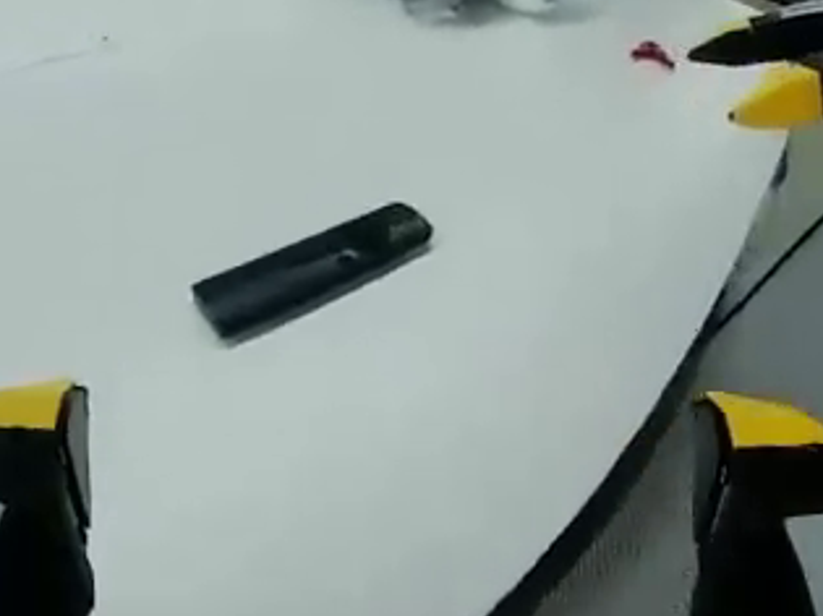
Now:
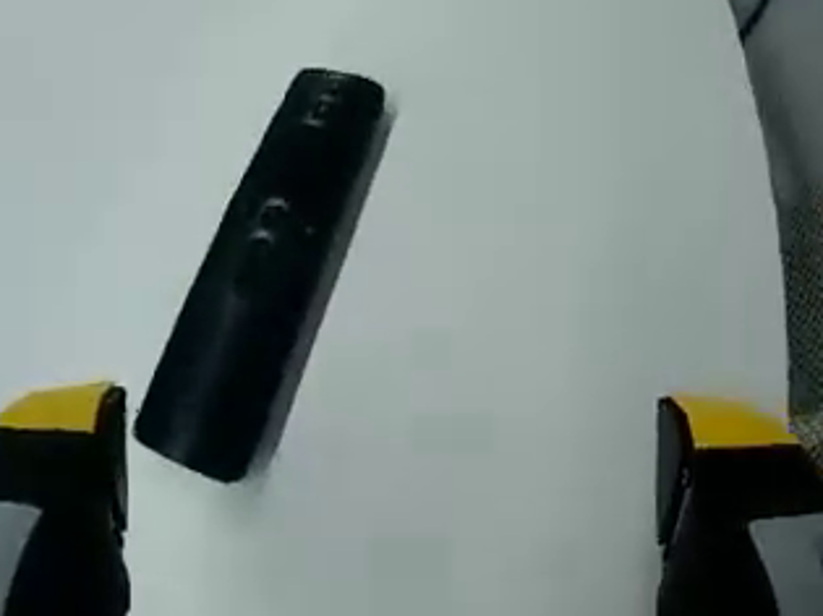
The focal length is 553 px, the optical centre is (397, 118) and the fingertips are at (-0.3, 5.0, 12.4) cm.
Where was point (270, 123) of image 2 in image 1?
[367, 214]
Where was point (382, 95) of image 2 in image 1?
[430, 235]
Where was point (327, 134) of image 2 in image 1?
[391, 236]
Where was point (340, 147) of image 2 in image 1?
[389, 246]
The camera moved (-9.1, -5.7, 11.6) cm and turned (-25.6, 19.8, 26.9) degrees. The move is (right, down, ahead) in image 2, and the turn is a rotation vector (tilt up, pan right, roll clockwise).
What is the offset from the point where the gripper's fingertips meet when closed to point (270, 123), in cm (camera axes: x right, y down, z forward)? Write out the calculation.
Same point in image 1: (367, 214)
Lens distortion: small
Without the rotation = (367, 214) rotated by (25.6, -19.8, -26.9) degrees = (157, 19)
Shift in x = 157 - 270 = -113 px
Pixels from centre = 157 - 397 = -240 px
Depth = (focal length × move right - pixels from centre × move ahead) / shift = (553 × (-9.1) - (-240) × 11.6) / (-113) = (-5032.3 - (-2784)) / (-113) = -2248.3 / (-113) = 19.9 cm
Right of the camera = (x - centre x) × depth / focal length = (270 - 397) × 19.9 / 553 = -4.6 cm
Down from the camera = (y - centre y) × depth / focal length = (123 - 118) × 19.9 / 553 = 0.2 cm
Offset = (right, down, depth) - fingertips = (-4.6, 0.2, 19.9) - (-0.3, 5.0, 12.4) = (-4.3, -4.8, 7.5) cm
Between the fingers? no
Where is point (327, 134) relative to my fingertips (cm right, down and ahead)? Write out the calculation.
Same point in image 1: (391, 236)
Lens distortion: small
Without the rotation = (391, 236) rotated by (25.6, -19.8, -26.9) degrees = (194, 28)
Shift in x = 194 - 327 = -133 px
Pixels from centre = 194 - 397 = -203 px
Depth = (focal length × move right - pixels from centre × move ahead) / shift = (553 × (-9.1) - (-203) × 11.6) / (-133) = (-5032.3 - (-2354.8)) / (-133) = -2677.5 / (-133) = 20.1 cm
Right of the camera = (x - centre x) × depth / focal length = (327 - 397) × 20.1 / 553 = -2.5 cm
Down from the camera = (y - centre y) × depth / focal length = (134 - 118) × 20.1 / 553 = 0.6 cm
Offset = (right, down, depth) - fingertips = (-2.5, 0.6, 20.1) - (-0.3, 5.0, 12.4) = (-2.2, -4.4, 7.7) cm
Between the fingers? no
